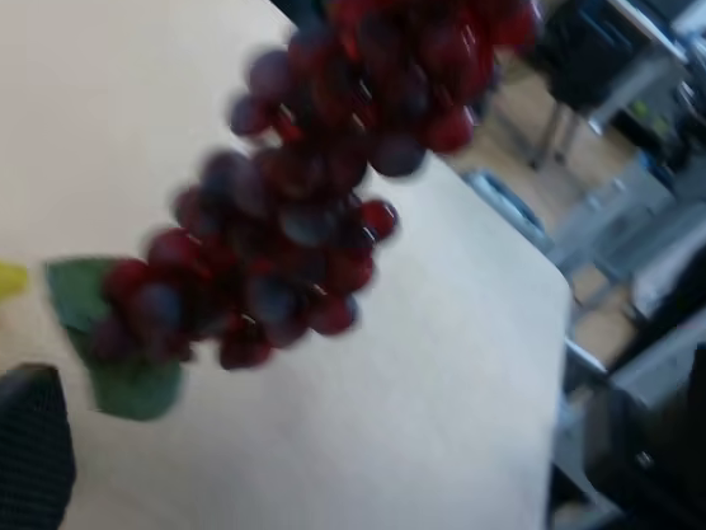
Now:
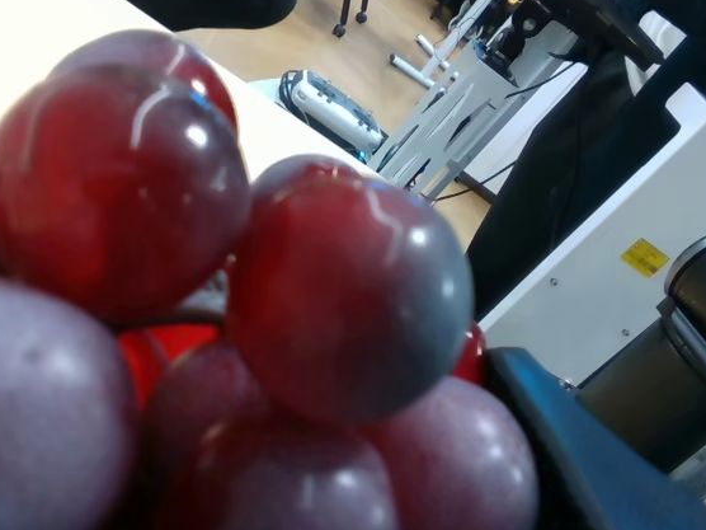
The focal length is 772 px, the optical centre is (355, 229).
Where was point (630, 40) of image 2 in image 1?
out of view
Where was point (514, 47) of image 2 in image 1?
[678, 159]
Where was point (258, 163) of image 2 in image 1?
[410, 189]
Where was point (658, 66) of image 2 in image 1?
out of view
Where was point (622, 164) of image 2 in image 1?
out of view
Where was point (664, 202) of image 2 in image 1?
out of view
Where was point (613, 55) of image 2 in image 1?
out of view
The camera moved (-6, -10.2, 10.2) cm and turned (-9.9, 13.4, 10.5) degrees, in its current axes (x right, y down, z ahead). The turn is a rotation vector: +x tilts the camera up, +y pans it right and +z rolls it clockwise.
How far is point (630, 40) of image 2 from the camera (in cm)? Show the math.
In image 1: out of view, so can't triangulate
Estimated depth ≈ 87.8 cm
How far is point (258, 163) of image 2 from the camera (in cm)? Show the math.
In image 1: (410, 189)
Lens distortion: small
Corrected for the turn = (410, 189) rotated by (9.9, -13.4, -10.5) degrees = (207, 59)
Shift in y = 59 - 163 = -104 px
Pixels from centre = 59 - 229 = -170 px
Depth = (focal length · move down - pixels from centre · move ahead) / shift = (772 · (-10.2) - (-170) · 10.2) / (-104) = (-7874.4 - (-1734)) / (-104) = -6140.4 / (-104) = 59.0 cm
